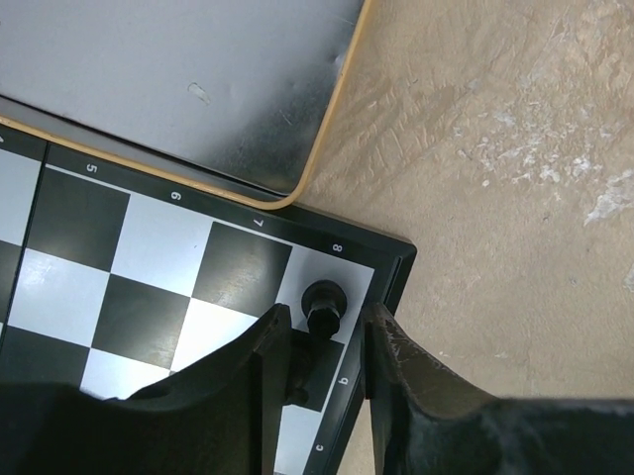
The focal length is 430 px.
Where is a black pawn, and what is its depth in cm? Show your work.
Location: (322, 301)
Opposite edges: (316, 336), (329, 281)
Apparent size = √((329 − 316)² + (336 − 281)²) = 57 px
Actual size ≈ 2.2 cm
Distance from the camera = focal length × actual size ÷ apparent size = 430 × 2.2 ÷ 57 = 16.6 cm
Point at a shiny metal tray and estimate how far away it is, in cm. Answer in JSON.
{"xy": [197, 78], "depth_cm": 16.4}
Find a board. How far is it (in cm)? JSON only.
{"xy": [104, 271], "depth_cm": 16.1}
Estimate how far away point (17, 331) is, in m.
0.162
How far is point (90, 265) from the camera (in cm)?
16.0
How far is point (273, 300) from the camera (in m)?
0.167
